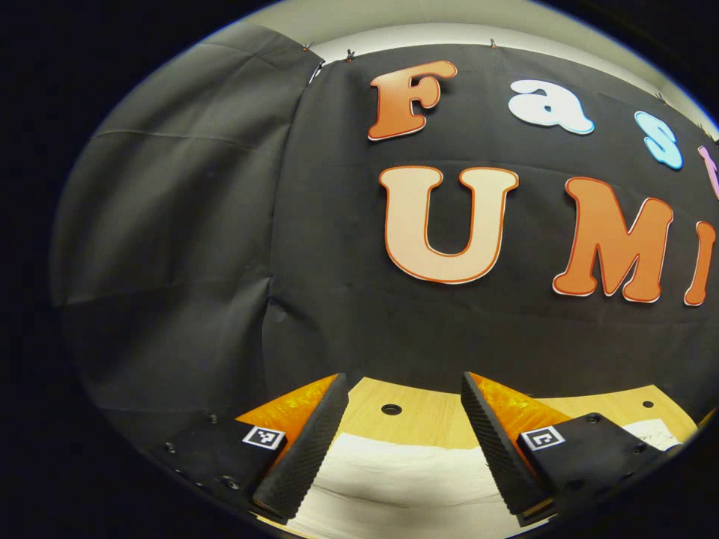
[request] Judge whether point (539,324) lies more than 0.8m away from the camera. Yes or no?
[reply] No.
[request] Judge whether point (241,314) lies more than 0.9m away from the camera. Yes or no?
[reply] No.
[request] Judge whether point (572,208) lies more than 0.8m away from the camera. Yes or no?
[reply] No.
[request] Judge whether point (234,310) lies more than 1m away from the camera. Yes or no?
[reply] No.
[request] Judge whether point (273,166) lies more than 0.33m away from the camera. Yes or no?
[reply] Yes.
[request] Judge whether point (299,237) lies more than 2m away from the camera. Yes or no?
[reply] No.
